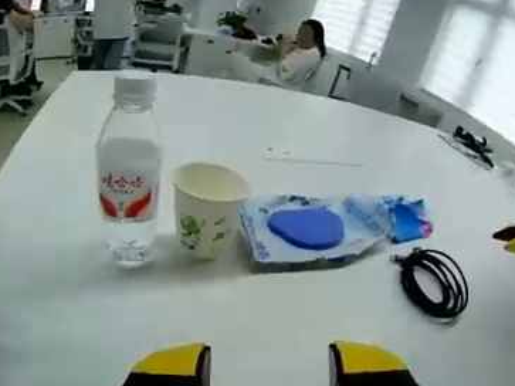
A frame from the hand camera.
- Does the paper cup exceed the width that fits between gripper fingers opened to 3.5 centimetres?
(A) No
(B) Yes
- (B) Yes
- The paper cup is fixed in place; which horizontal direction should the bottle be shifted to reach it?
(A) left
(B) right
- (B) right
